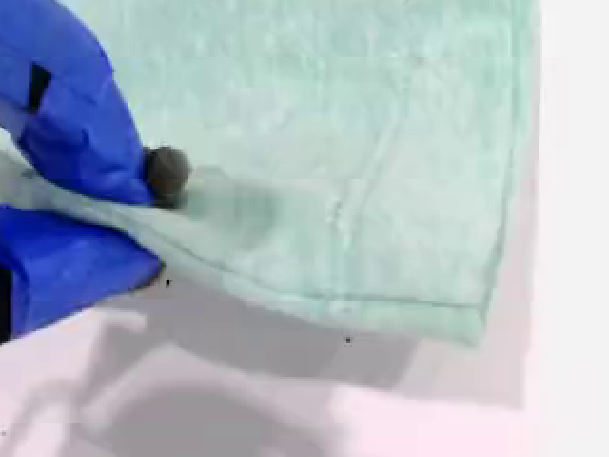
Question: If you stretched a string from point (514, 320) straight to point (537, 158), how long would it be?
Answer: roughly 29 mm

Question: Please report the distance between the lens and point (514, 320).
Answer: roughly 135 mm

Question: Point (549, 71): more than 200 mm from the lens or not?
Answer: no

Question: How far apart, point to point, are point (552, 368) and point (549, 71)?
Answer: roughly 51 mm

Question: What depth would a depth sensor at the camera report for point (537, 158)?
Answer: roughly 129 mm

